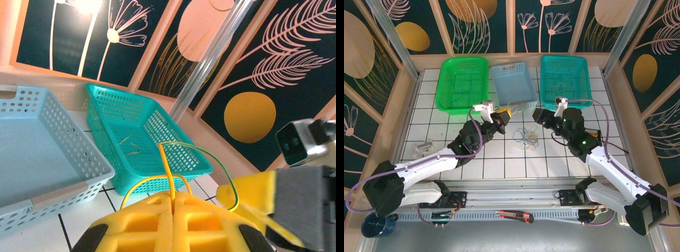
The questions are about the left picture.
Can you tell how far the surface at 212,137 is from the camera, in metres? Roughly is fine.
Roughly 0.80 m.
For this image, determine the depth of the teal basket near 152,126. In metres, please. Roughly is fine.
Estimated at 0.70 m.
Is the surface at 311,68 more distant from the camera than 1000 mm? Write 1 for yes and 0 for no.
0
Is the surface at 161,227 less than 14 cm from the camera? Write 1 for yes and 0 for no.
1
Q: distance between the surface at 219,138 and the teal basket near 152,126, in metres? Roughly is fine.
Straight line: 0.26 m.
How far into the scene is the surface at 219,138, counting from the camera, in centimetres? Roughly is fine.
78 cm.
